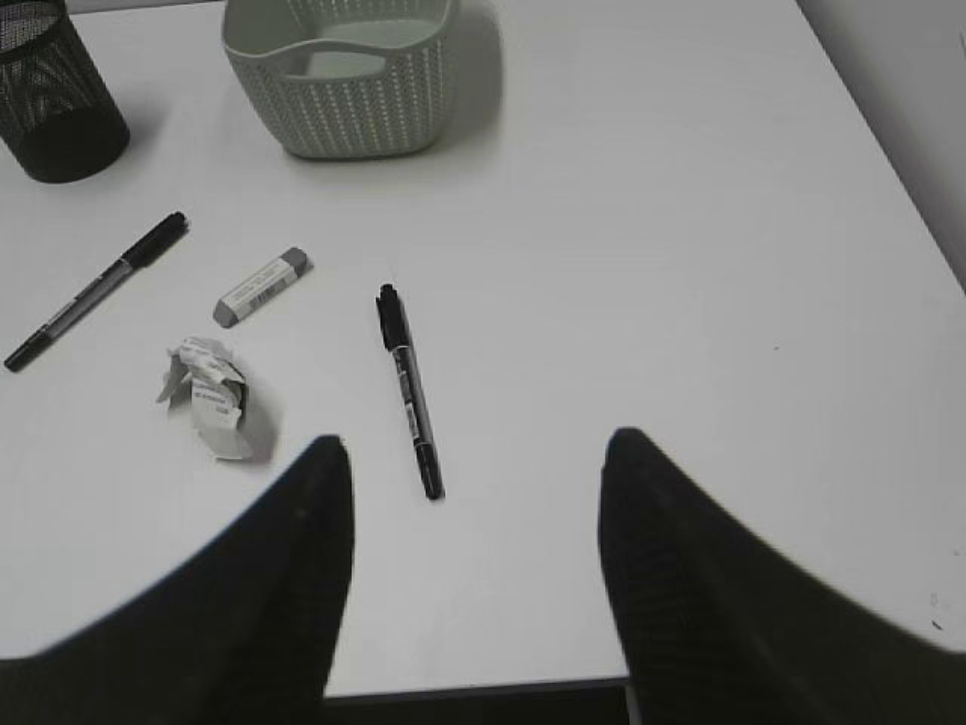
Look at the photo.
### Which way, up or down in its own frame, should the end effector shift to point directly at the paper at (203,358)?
down

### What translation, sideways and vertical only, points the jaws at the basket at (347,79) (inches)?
left by 3, up by 1

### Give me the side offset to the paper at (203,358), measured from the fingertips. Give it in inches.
left by 5

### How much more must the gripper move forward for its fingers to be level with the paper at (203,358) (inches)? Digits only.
10

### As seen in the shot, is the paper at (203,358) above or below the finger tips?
above

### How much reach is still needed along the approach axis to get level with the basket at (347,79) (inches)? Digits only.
15

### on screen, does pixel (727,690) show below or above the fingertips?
below

